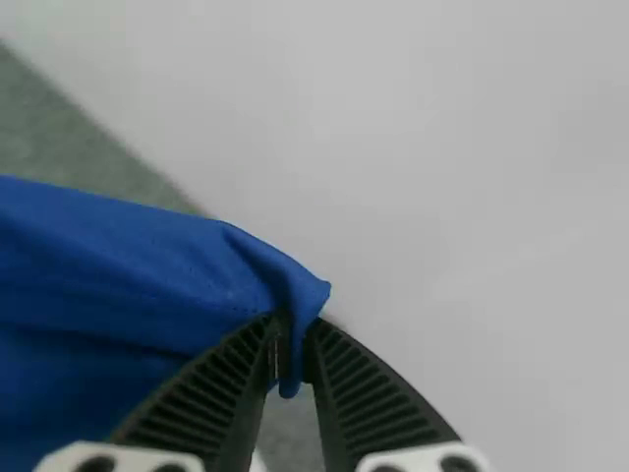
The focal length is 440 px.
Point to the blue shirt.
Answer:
(108, 285)

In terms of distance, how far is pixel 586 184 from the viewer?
440 millimetres

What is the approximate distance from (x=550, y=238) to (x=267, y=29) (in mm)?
363

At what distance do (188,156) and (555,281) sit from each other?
437mm

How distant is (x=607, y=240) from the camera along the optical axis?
0.46 meters

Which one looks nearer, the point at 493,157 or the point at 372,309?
the point at 493,157

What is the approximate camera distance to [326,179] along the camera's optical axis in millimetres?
497

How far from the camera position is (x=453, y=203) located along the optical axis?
19.03 inches

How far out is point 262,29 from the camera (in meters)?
0.44

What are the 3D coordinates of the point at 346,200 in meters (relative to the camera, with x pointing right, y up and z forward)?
(0.025, 0.042, 0.503)

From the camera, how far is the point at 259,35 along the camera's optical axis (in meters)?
0.44

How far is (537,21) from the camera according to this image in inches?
15.09

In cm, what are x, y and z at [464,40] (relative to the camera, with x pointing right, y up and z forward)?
(12.9, 18.0, 40.9)

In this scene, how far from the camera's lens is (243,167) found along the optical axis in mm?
504

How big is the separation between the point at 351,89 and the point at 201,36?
161 millimetres

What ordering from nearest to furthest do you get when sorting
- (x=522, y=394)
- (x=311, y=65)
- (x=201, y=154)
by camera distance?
(x=311, y=65) → (x=201, y=154) → (x=522, y=394)

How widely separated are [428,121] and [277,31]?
0.573 feet

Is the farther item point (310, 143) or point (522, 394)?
point (522, 394)
